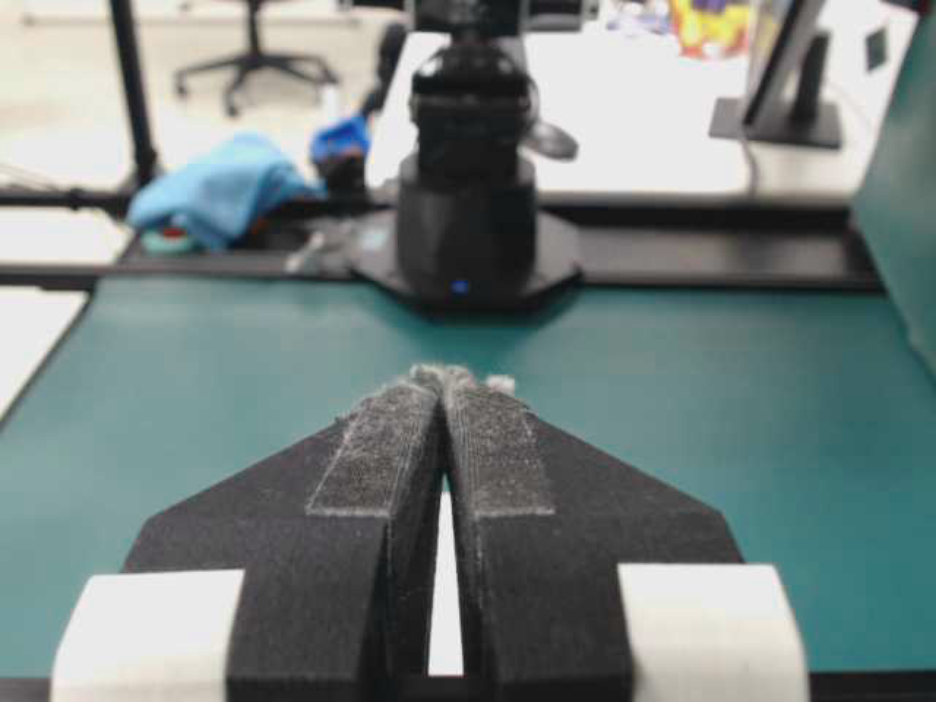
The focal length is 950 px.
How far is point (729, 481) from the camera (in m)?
0.588
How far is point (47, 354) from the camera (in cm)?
70.1
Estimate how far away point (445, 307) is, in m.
0.758
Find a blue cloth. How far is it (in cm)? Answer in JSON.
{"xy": [215, 196], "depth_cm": 82.6}
